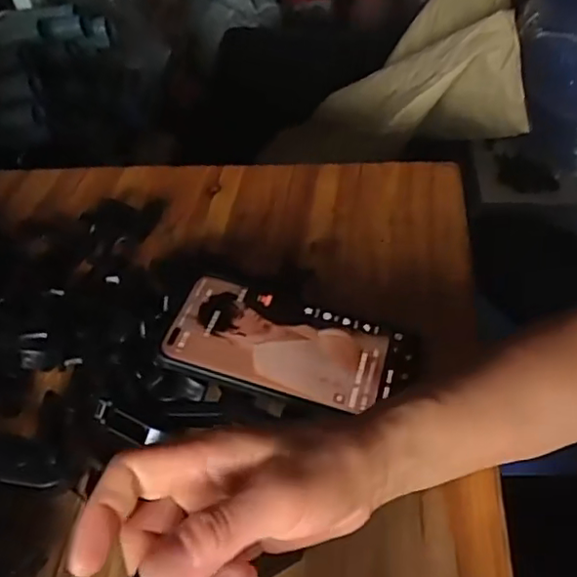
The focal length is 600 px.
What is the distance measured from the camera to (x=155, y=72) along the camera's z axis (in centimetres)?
122.3

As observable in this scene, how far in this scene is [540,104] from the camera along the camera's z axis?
84.6 cm

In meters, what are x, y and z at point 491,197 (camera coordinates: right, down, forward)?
(0.301, -0.135, 0.877)

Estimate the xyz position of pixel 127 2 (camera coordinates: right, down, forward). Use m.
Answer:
(-0.293, -0.521, 1.074)

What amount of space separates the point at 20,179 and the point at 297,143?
586 millimetres

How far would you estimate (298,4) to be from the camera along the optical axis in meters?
2.260

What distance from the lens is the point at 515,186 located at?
88.2 centimetres

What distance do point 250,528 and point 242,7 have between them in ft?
5.837

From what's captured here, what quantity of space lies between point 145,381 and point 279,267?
0.136m

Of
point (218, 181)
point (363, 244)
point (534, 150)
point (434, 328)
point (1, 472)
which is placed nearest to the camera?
point (1, 472)

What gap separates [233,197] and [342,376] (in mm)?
246

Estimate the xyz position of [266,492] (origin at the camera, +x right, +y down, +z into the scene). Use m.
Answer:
(-0.009, 0.079, 0.237)

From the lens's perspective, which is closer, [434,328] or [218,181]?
[434,328]

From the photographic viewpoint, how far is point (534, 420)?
325mm

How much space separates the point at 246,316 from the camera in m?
0.403

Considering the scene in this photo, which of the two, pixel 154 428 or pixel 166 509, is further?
pixel 154 428

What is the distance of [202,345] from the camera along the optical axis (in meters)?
0.385

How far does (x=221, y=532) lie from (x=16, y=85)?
71.0 centimetres

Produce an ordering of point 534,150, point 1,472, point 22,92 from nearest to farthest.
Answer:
point 1,472, point 22,92, point 534,150

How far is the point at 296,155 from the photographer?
3.553 ft

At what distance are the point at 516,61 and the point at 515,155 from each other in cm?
20.5

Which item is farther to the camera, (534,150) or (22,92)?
(534,150)

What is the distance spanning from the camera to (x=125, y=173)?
0.585 metres
